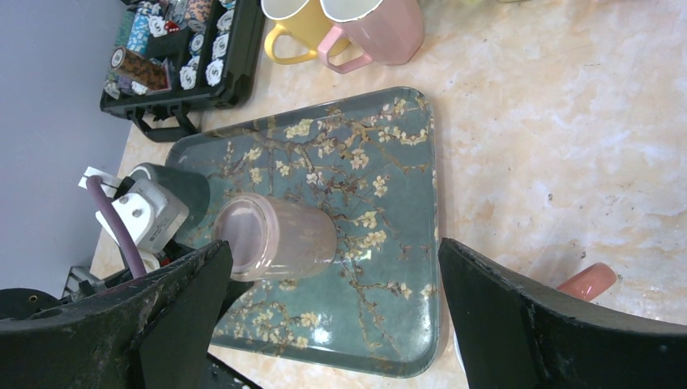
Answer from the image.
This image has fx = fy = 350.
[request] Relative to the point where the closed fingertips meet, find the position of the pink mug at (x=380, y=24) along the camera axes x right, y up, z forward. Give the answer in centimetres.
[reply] [3.9, 18.5, 18.4]
